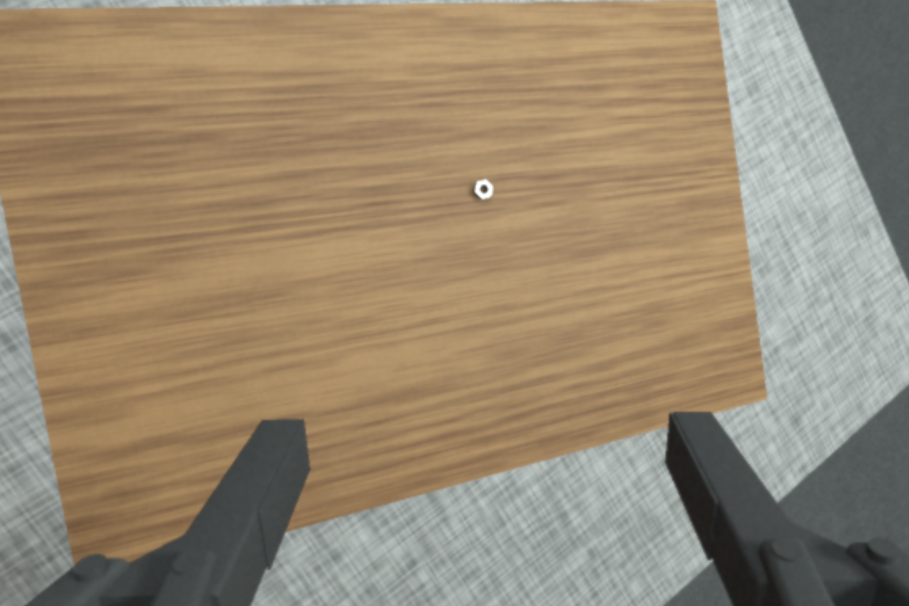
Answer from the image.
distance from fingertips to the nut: 27 centimeters
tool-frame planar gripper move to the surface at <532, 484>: Right: 3 centimeters and down: 17 centimeters
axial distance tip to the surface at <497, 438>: 23 centimeters
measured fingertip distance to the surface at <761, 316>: 39 centimeters
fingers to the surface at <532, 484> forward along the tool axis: 22 centimeters
